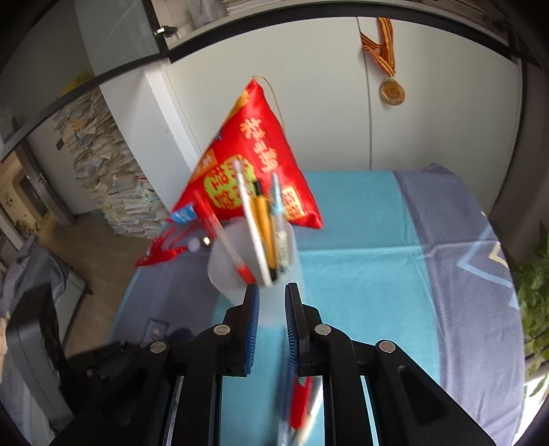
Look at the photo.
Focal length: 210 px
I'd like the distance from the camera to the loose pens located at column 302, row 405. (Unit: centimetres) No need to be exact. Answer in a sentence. The loose pens located at column 302, row 405 is at a depth of 13 centimetres.
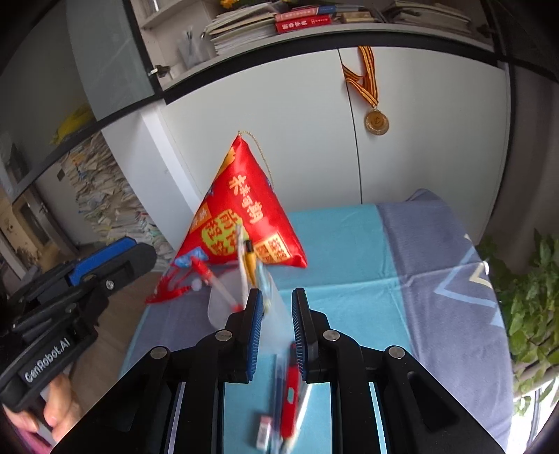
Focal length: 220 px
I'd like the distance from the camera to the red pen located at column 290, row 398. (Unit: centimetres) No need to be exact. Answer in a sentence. The red pen located at column 290, row 398 is at a depth of 18 centimetres.
